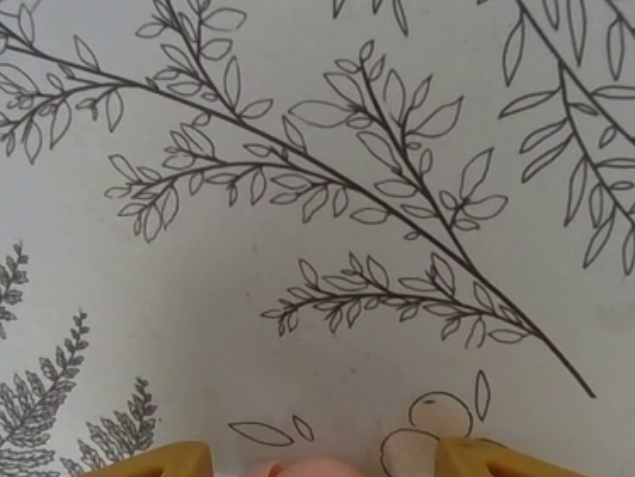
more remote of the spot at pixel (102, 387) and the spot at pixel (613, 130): The spot at pixel (102, 387).
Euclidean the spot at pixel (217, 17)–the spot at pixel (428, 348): 5 cm.
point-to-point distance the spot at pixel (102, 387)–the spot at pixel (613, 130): 8 cm.
